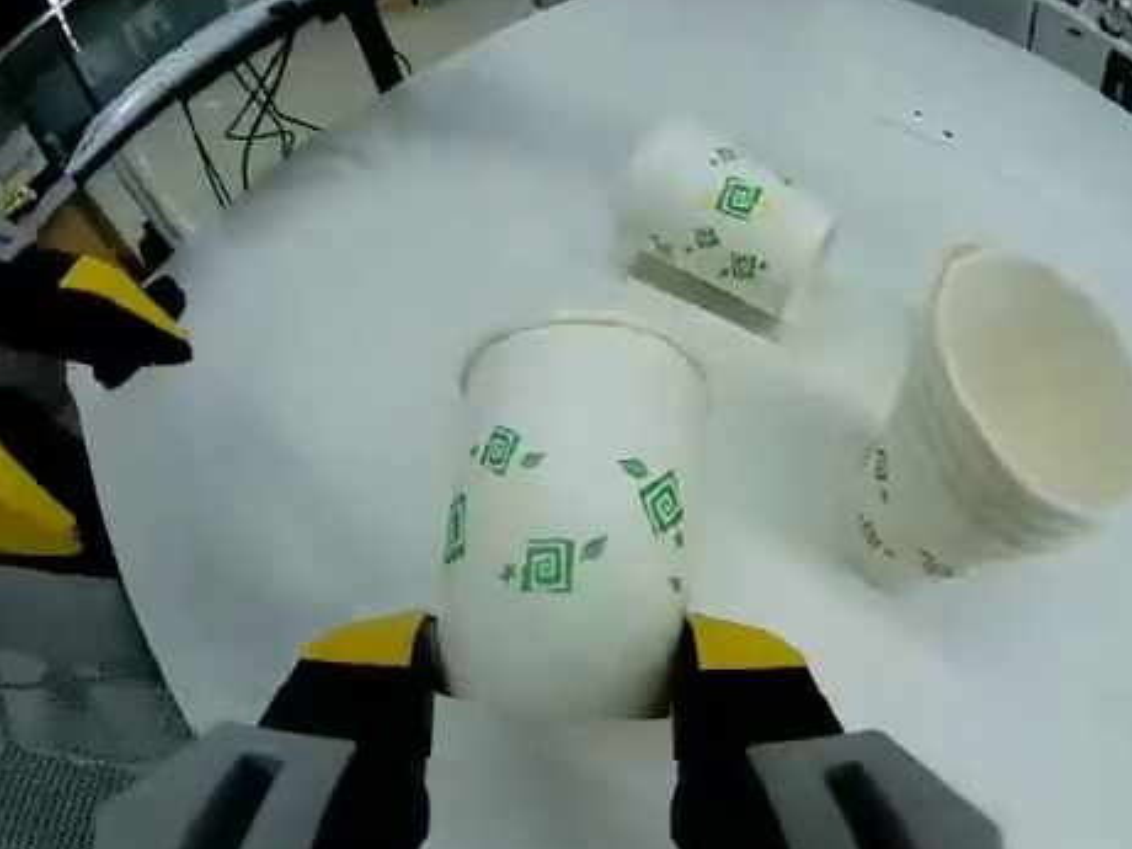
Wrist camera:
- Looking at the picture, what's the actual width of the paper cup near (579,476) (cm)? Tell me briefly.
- Somewhere near 5.1 cm.
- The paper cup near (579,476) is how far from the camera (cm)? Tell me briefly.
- Around 9.6 cm.
